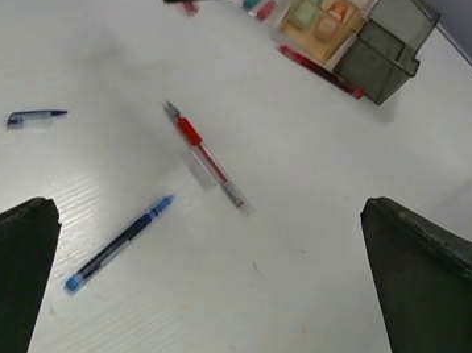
In the camera's view, which way, left or right, should the blue pen at pixel <95, 265> be pushed to move it away from the gripper? Answer in JSON. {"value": "left"}
Were the blue pen at pixel <95, 265> and the red pen at pixel <191, 136> swapped, would the camera then see the red pen at pixel <191, 136> to the right or left of the blue pen at pixel <95, 265>? Answer in JSON. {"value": "left"}
Zoomed in at the top of this image and scrolling down, which of the blue pen at pixel <95, 265> or the red pen at pixel <191, 136> comes into view first? Answer in JSON. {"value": "the red pen"}
